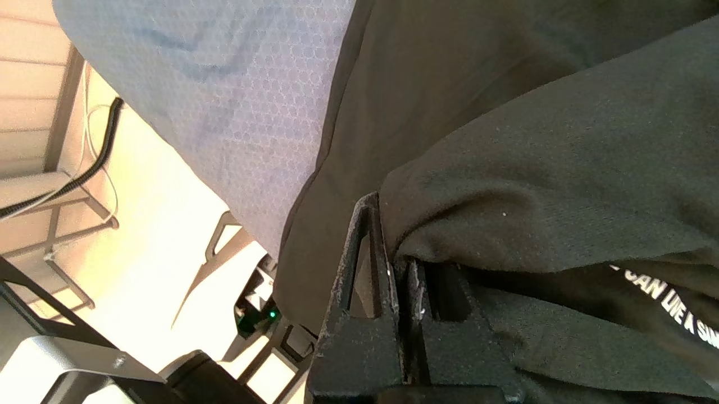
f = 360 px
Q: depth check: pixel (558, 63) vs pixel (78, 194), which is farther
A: pixel (78, 194)
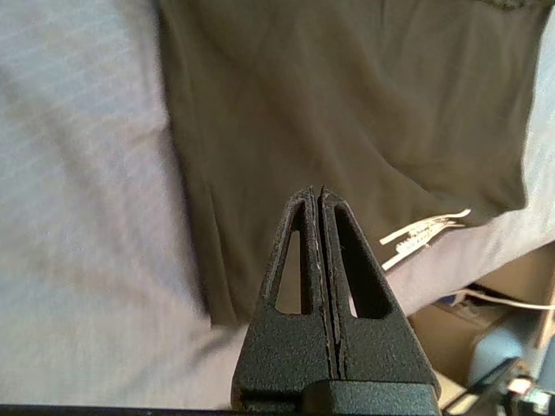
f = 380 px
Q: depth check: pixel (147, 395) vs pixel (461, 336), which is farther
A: pixel (461, 336)
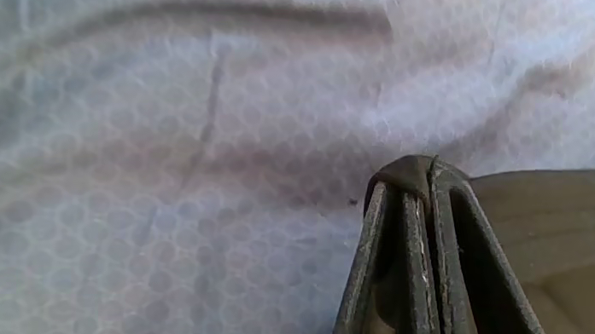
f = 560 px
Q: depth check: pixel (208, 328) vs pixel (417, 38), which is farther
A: pixel (417, 38)
